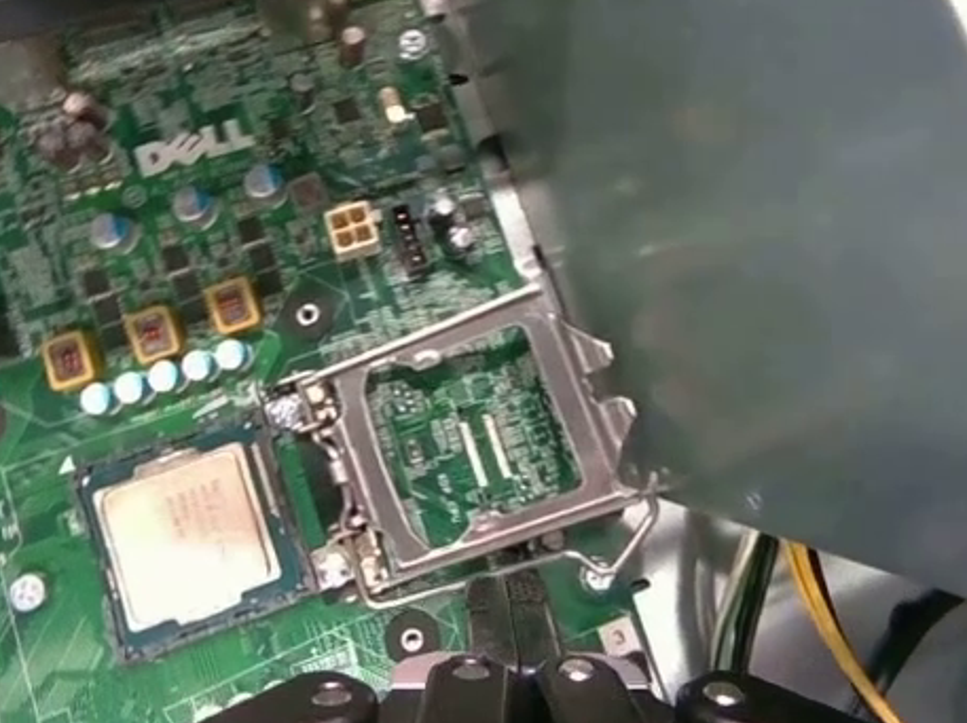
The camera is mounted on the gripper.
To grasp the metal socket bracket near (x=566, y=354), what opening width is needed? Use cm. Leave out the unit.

5.7

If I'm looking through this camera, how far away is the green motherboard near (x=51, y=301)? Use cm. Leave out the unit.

18.8

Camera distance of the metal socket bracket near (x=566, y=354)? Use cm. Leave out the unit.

17.2

